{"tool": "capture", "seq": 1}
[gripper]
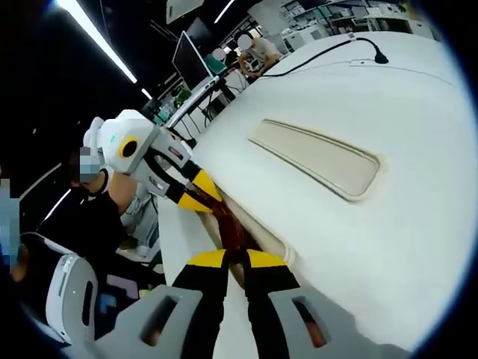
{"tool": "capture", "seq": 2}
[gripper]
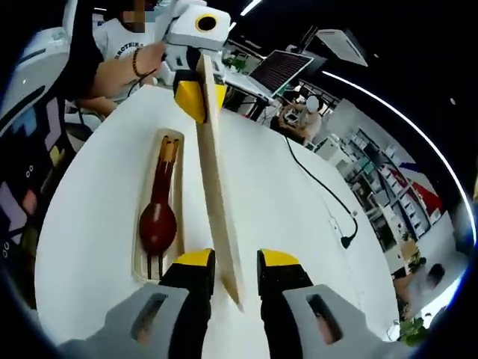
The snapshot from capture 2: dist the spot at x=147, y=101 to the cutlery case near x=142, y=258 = 37.5 cm
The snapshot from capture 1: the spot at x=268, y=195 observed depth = 17.8 cm
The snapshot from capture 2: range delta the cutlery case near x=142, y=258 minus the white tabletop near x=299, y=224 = -16.9 cm
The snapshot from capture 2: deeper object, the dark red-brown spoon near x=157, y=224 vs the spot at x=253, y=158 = The spot at x=253, y=158
